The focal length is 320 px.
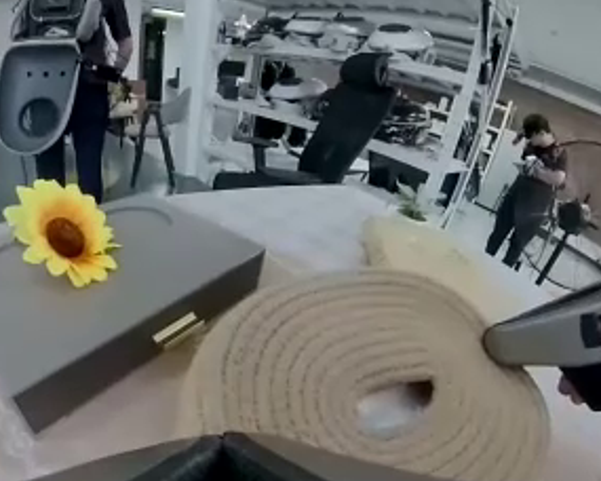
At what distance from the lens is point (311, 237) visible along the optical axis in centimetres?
45.9

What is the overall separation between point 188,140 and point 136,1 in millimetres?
4197

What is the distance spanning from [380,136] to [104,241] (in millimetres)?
1741

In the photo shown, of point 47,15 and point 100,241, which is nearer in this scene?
point 100,241

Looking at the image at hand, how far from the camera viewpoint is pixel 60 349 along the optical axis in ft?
0.448

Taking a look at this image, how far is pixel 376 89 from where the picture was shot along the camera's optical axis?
126.1cm

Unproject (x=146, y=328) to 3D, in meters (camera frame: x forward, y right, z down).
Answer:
(0.179, -0.096, 0.055)

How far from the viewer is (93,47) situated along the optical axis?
0.984 meters

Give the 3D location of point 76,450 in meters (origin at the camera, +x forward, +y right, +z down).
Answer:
(0.129, -0.124, 0.121)

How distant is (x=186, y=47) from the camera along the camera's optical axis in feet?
7.634

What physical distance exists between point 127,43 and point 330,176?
1117 millimetres

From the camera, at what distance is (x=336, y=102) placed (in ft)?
4.997

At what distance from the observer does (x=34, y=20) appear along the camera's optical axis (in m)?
0.779

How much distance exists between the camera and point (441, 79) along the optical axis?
139.0 cm

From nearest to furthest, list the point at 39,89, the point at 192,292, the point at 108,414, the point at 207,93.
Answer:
the point at 108,414, the point at 192,292, the point at 39,89, the point at 207,93

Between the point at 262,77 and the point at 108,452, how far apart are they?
3114 millimetres

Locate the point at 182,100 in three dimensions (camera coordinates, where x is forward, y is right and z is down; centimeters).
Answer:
(240.2, -91.7, -117.6)

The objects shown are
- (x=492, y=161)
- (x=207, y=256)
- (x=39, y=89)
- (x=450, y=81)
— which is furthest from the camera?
(x=492, y=161)

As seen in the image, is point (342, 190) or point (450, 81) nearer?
point (342, 190)

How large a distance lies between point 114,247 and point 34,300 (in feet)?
0.273

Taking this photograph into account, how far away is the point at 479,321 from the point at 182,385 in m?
0.215

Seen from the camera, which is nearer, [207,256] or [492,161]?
[207,256]

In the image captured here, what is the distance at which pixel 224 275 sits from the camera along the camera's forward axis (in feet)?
0.792
